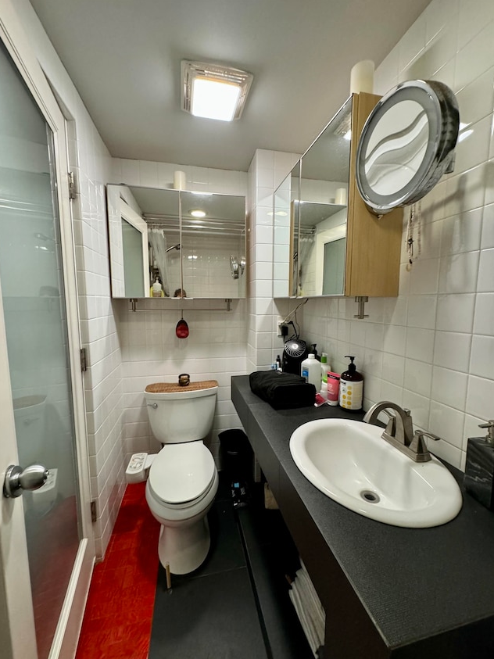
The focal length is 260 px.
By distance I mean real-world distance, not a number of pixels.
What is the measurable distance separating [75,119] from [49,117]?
20 centimetres

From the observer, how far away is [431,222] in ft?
2.67

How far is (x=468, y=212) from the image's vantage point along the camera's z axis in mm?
704

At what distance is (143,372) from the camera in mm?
1823

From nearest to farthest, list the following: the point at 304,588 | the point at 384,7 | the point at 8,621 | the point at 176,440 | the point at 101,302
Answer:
the point at 8,621 → the point at 384,7 → the point at 304,588 → the point at 101,302 → the point at 176,440

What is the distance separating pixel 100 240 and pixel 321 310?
1284 millimetres

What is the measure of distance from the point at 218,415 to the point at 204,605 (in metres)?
0.99

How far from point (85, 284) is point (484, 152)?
1460 mm

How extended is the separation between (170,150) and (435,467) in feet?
6.39

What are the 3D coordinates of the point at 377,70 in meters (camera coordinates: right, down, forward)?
(0.52, -1.03, 1.03)

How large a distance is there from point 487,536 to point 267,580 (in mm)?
1010

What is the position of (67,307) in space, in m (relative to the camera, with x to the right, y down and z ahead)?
(-0.76, -0.09, 1.09)

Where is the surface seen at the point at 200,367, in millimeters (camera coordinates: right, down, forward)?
(-344, 284, 1905)

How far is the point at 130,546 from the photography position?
4.47ft

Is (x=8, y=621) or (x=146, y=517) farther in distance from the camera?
(x=146, y=517)

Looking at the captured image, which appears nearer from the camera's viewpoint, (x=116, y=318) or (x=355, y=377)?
(x=355, y=377)

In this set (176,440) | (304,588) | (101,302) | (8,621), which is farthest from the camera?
(176,440)

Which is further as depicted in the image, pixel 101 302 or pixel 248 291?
pixel 248 291

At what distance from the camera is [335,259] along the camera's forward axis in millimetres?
1031

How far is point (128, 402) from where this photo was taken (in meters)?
1.82

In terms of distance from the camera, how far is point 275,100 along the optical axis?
3.88 feet

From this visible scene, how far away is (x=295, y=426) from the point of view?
100 cm

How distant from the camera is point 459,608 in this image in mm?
399
